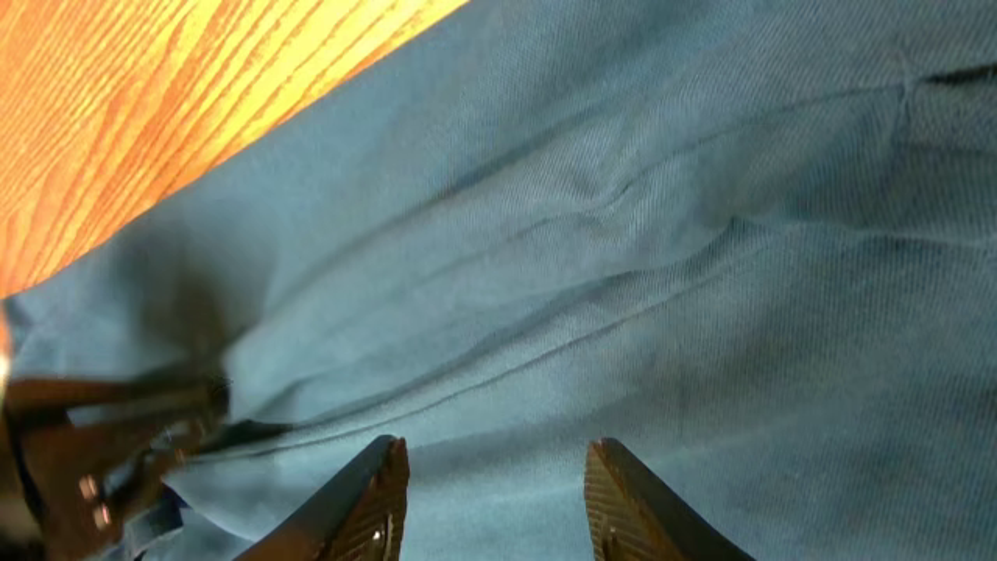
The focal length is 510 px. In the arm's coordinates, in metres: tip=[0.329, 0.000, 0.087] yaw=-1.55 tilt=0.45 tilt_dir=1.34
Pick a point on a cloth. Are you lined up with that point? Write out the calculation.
Cloth: at (620, 225)
Going straight down, the gripper lands at: (602, 313)
Error right in the picture ~ 0.005 m
Error up in the picture ~ 0.031 m
Picture right, in the arm's axes = (cos(yaw), sin(yaw)) = (cos(-1.55), sin(-1.55)) = (0.021, -1.000)
Picture up, in the arm's axes = (-sin(yaw), cos(yaw)) = (1.000, 0.021)
Move = error right * picture right + error up * picture up = 0.005 * (0.021, -1.000) + 0.031 * (1.000, 0.021) = (0.031, -0.004) m
Goal = tip + move = (0.329, 0.000) + (0.031, -0.004) = (0.360, -0.004) m
Length of the move = sqrt(0.031**2 + (-0.004)**2) = 0.031 m
Lined up (within 0.02 m)? 0.031 >= 0.02, so no
